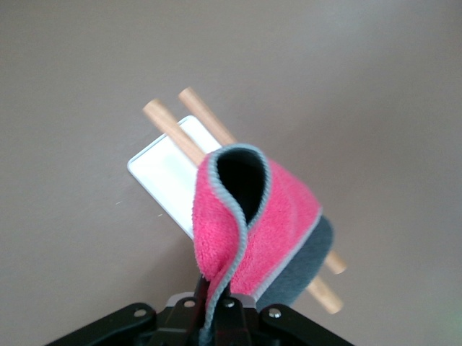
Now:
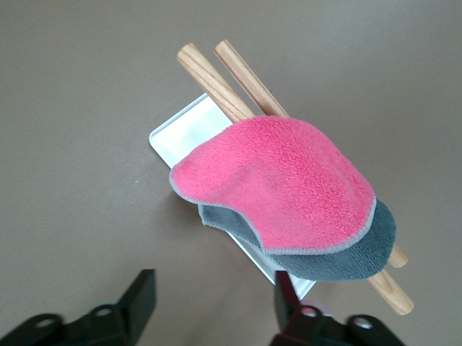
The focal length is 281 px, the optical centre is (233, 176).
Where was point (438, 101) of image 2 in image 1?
[391, 120]
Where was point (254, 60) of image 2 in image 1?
[223, 91]
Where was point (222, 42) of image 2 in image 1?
[185, 90]
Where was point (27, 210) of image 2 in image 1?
[21, 231]
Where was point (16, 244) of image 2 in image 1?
[12, 261]
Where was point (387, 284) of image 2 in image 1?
[320, 288]
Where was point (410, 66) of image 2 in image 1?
[366, 90]
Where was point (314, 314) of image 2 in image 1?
on the gripper
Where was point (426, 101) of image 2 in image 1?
[381, 121]
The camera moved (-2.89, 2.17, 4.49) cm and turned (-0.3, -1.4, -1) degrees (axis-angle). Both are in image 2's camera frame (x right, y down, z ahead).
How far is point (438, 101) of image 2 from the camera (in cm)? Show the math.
Same point in image 1: (391, 120)
Lens distortion: small
Corrected for the turn = (391, 120) rotated by (0.3, 1.4, 1) degrees = (401, 121)
Disparity in x = 401 − 438 = -37 px
Pixels from centre = 401 − 233 = 168 px
Depth = (focal length × move right − pixels from centre × move ahead) / disparity = (281 × (-2.89) − 168 × 4.49) / (-37) = (-812.09 − 754.32) / (-37) = -1566.41 / (-37) = 42.3 cm
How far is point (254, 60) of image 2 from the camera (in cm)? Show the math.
Same point in image 1: (223, 91)
Lens distortion: small
Corrected for the turn = (223, 91) rotated by (0.3, 1.4, 1) degrees = (231, 89)
Disparity in y = 89 − 60 = 29 px
Pixels from centre = 89 − 176 = -87 px
Depth = (focal length × move down − pixels from centre × move ahead) / disparity = (281 × 2.17 − (-87) × 4.49) / 29 = (609.77 − (-390.63)) / 29 = 1000.4 / 29 = 34.5 cm
